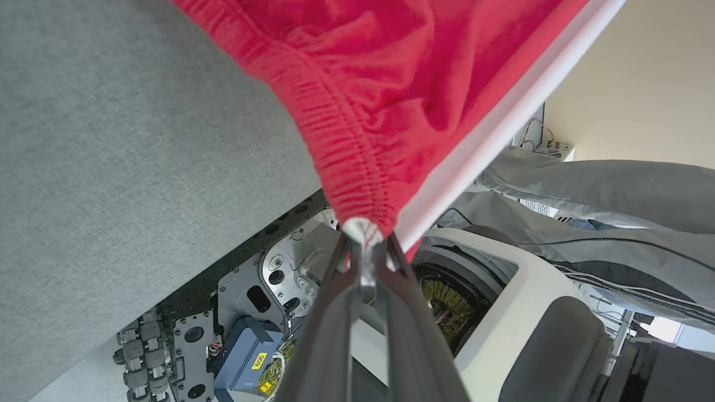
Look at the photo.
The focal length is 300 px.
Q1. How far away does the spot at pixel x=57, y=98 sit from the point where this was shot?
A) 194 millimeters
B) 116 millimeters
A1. B

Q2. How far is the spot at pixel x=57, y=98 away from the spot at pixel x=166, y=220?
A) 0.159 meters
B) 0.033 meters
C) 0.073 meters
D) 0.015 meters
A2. C

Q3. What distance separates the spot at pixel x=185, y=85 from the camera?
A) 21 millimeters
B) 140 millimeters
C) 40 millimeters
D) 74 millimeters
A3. B

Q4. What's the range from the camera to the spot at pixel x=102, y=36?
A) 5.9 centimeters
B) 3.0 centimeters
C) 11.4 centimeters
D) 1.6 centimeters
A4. C

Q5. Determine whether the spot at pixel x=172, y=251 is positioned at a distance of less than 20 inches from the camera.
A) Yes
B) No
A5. A

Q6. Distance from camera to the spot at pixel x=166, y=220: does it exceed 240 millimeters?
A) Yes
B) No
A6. B

